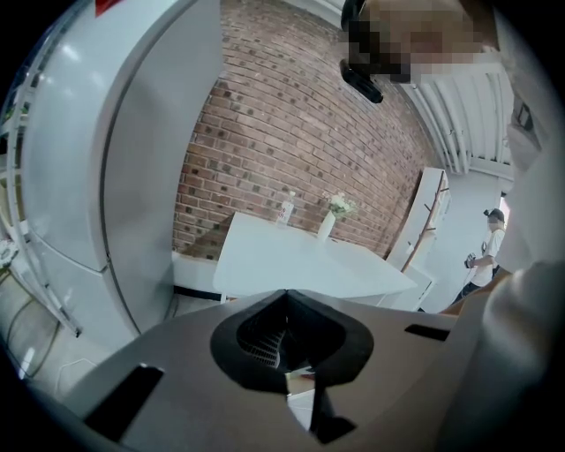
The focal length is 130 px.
Does the gap between the lens and pixel (385, 235) exceed 40 inches? Yes
Pixel (294, 256) is it farther from camera than pixel (245, 214)? No
What depth does the camera see pixel (282, 133) at? 26.6 inches
